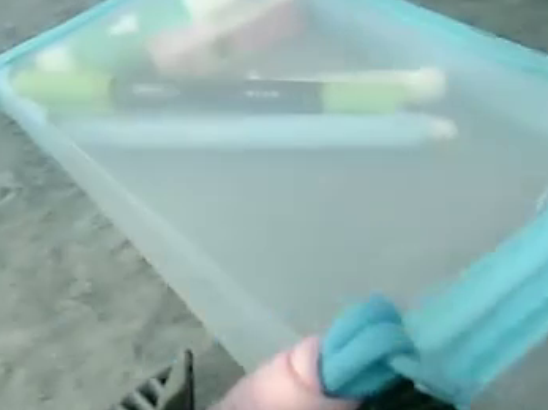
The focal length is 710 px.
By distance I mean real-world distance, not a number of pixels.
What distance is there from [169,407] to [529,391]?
9.5cm

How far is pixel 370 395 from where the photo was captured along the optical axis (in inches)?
4.20

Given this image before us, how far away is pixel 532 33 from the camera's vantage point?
0.22 metres

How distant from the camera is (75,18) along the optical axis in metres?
0.29

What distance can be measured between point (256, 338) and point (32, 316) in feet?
0.23

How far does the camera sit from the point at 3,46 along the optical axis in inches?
11.32

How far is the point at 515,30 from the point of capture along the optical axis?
0.23 meters

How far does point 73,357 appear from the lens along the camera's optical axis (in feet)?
0.65

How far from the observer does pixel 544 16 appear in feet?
0.73

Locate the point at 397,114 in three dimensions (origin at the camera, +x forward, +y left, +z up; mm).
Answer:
(241, -41, 30)

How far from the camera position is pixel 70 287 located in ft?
0.70

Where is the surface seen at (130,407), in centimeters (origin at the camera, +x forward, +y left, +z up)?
(10.6, 2.2, -3.1)

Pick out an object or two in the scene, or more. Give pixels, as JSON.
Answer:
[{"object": "pens", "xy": [239, 95]}]

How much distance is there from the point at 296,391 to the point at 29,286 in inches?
5.29
